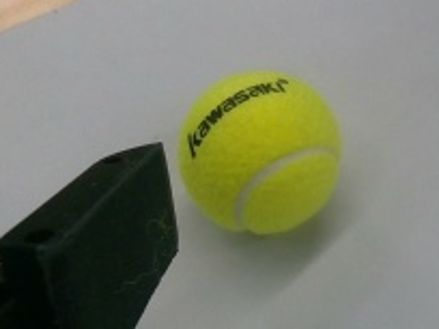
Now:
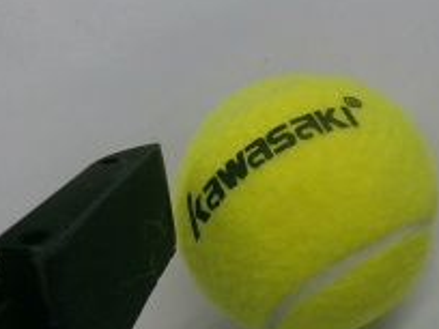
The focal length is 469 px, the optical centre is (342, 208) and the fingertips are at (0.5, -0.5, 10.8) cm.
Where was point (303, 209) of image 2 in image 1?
[253, 131]
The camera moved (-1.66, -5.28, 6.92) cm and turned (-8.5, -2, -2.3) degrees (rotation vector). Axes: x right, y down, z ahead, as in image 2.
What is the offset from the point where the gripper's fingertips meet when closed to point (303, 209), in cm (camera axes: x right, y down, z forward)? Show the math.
In image 1: (253, 131)
Lens distortion: small
With the camera's turn undone = (253, 131) rotated by (8.5, 2, 2.3) degrees = (272, 55)
Disparity in y = 55 - 209 = -154 px
Pixels from centre = 55 - 208 = -153 px
Depth = (focal length * move down - pixels from centre * move ahead) / disparity = (469 * (-5.28) - (-153) * 6.92) / (-154) = (-2476.32 - (-1058.76)) / (-154) = -1417.56 / (-154) = 9.2 cm
Right of the camera = (x - centre x) * depth / focal length = (303 - 342) * 9.2 / 469 = -0.8 cm
Down from the camera = (y - centre y) * depth / focal length = (209 - 208) * 9.2 / 469 = 0.0 cm
Offset = (right, down, depth) - fingertips = (-0.8, 0.0, 9.2) - (0.5, -0.5, 10.8) = (-1.3, 0.5, -1.6) cm
Would the fingertips close on that exact spot? yes
